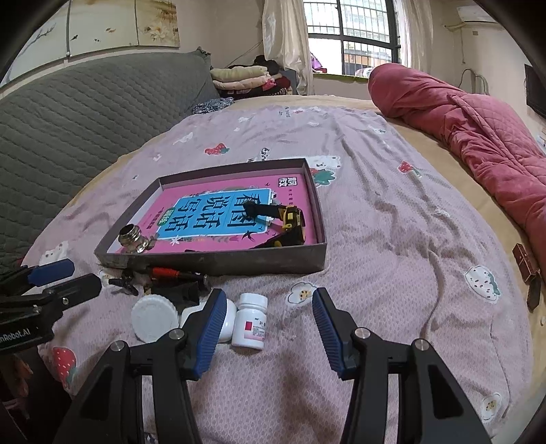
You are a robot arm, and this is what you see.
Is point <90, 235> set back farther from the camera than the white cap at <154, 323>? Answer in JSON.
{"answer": true}

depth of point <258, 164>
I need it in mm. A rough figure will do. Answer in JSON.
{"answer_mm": 364}

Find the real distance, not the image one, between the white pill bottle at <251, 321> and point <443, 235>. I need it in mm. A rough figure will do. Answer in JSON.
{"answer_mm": 267}

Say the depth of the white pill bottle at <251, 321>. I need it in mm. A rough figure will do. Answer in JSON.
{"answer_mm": 160}

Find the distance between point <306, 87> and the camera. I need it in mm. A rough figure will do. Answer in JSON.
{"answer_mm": 2080}

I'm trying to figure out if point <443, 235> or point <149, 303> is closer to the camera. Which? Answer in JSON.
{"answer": "point <149, 303>"}

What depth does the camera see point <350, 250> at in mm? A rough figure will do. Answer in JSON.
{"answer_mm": 226}

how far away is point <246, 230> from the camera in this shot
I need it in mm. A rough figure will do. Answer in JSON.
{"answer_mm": 260}

